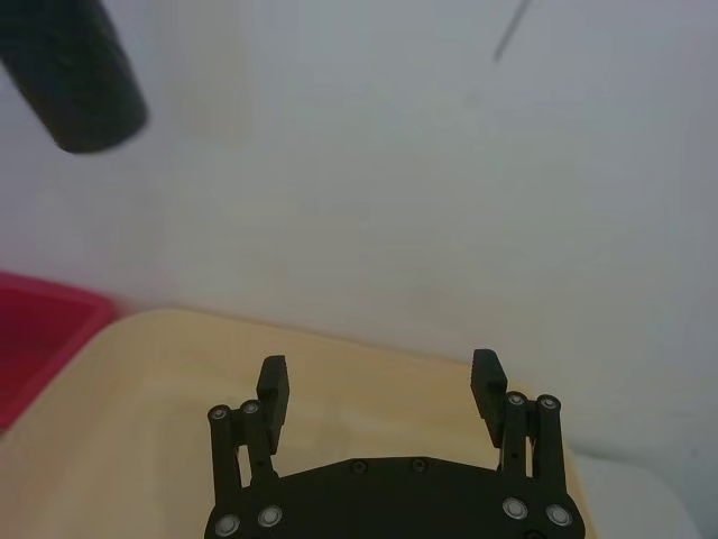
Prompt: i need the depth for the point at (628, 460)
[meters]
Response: 0.367 meters.

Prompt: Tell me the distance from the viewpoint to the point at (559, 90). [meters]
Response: 0.234 meters.

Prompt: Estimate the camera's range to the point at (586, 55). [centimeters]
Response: 22.3 centimeters.

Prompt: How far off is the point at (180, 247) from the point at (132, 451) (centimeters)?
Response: 15.5 centimeters.

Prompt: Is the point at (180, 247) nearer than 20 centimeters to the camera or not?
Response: Nope.

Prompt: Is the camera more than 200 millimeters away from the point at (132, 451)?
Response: Yep.

